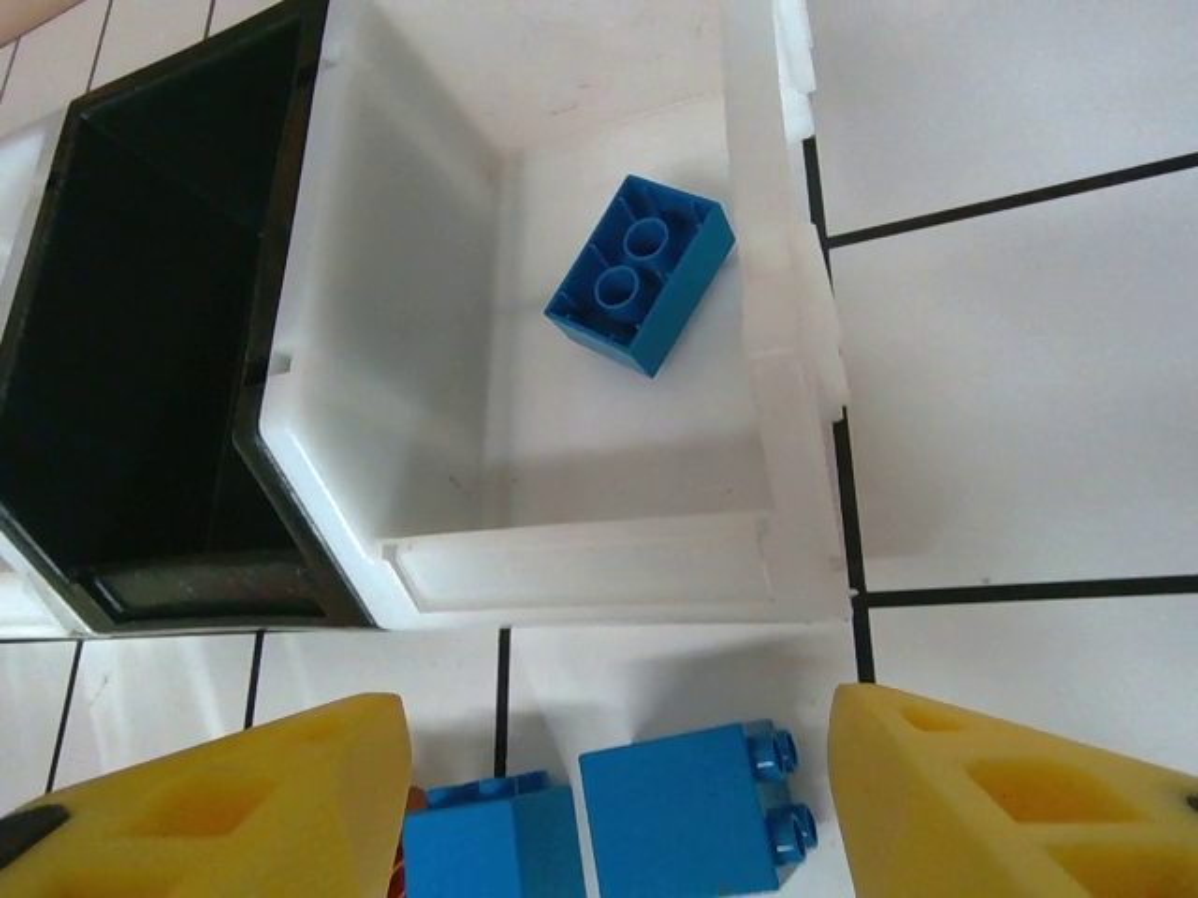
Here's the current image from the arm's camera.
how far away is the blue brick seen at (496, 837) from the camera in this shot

The blue brick seen at (496, 837) sits about 16.7 centimeters away.

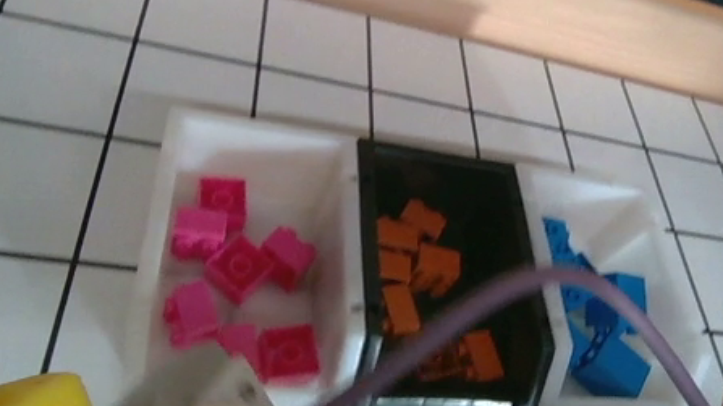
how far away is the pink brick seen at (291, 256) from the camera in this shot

The pink brick seen at (291, 256) sits about 41.3 centimeters away.

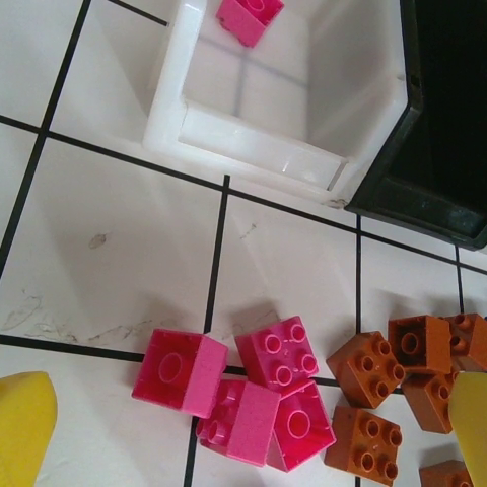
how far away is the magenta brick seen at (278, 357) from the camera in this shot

The magenta brick seen at (278, 357) sits about 20.0 centimeters away.

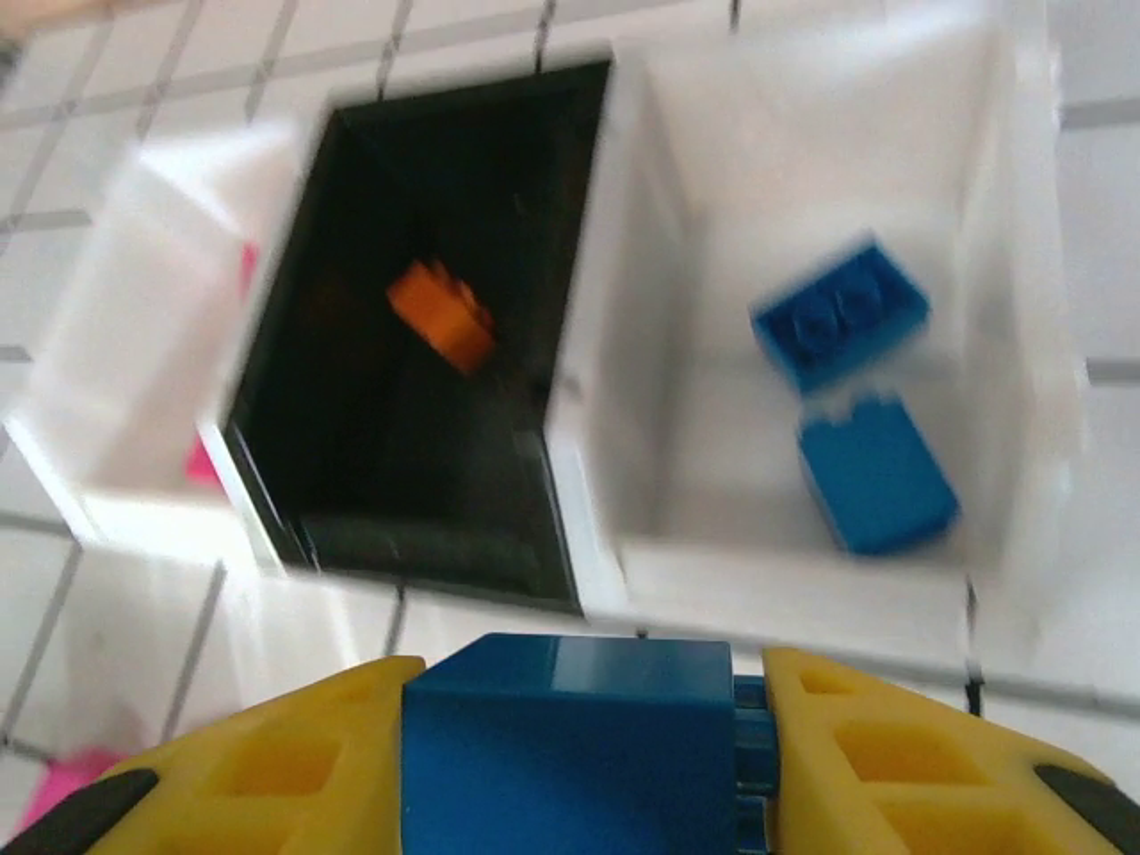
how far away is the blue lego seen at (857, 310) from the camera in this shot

The blue lego seen at (857, 310) sits about 22.9 centimeters away.

